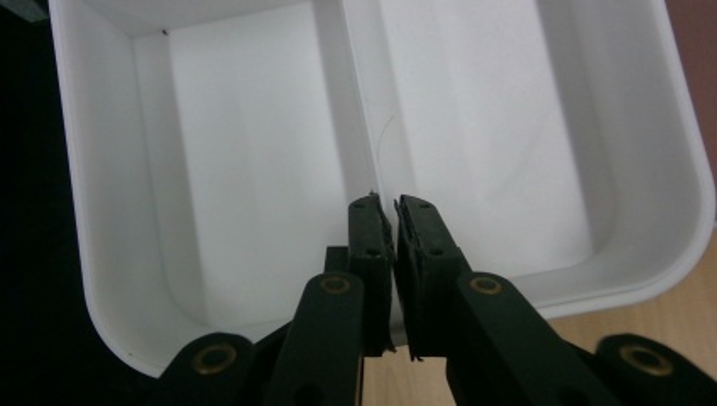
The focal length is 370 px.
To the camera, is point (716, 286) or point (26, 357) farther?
point (716, 286)

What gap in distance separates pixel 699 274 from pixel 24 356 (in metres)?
0.493

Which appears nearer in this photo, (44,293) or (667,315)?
(44,293)

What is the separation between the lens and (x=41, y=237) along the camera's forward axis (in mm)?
252

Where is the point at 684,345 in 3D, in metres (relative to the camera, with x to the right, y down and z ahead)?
(0.252, 0.111, 0.282)

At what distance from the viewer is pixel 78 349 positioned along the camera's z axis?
243 millimetres

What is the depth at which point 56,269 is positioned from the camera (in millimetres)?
250

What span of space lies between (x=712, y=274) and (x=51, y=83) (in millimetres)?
527

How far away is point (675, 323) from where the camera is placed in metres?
0.284

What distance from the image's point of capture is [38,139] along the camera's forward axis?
261 millimetres

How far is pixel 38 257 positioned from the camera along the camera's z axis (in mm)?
249

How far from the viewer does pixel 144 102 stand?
0.626 ft

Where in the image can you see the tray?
(237,151)

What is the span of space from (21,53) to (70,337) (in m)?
0.208

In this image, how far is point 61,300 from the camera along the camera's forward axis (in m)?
0.247

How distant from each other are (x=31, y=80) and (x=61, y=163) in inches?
2.61

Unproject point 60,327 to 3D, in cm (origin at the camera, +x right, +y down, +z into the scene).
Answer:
(-19.9, 8.4, 24.4)
